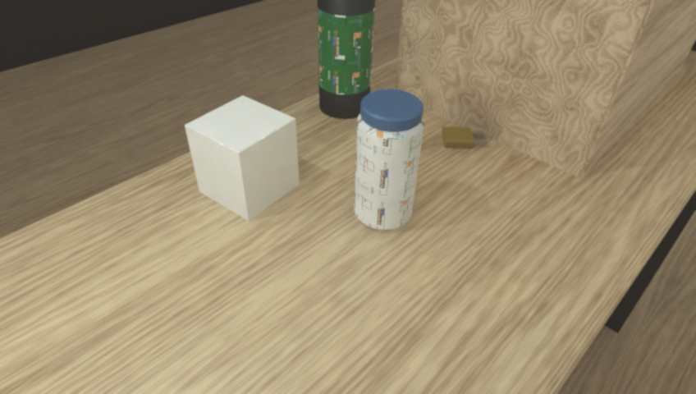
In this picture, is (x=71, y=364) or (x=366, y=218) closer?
(x=71, y=364)

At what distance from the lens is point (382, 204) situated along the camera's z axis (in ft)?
1.679

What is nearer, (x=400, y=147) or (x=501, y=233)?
(x=400, y=147)

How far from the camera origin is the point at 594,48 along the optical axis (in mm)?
539

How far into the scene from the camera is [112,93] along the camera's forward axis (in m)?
2.312

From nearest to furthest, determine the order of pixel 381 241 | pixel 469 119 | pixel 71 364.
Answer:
pixel 71 364
pixel 381 241
pixel 469 119

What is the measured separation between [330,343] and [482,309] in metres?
0.146

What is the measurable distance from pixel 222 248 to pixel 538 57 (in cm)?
42.5

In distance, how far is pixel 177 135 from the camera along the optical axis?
2.058 metres

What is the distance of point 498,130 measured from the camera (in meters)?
0.671

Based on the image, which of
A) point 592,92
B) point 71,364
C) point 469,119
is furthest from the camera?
point 469,119

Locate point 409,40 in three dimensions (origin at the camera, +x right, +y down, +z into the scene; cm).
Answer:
(8.7, -22.2, 70.2)

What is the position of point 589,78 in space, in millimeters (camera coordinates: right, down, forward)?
(272, -134, 557)

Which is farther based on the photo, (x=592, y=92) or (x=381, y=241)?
(x=592, y=92)

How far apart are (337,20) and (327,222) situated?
0.263 m

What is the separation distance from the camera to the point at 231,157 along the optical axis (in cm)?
50.2

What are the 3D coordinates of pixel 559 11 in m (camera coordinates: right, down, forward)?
(0.233, -0.204, 0.546)

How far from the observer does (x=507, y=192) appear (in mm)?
597

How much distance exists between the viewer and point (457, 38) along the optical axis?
648 mm

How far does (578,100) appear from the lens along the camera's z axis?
1.896 feet

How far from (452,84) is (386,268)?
314mm

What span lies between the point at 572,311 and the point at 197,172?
41.7 cm

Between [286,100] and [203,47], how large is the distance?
777mm
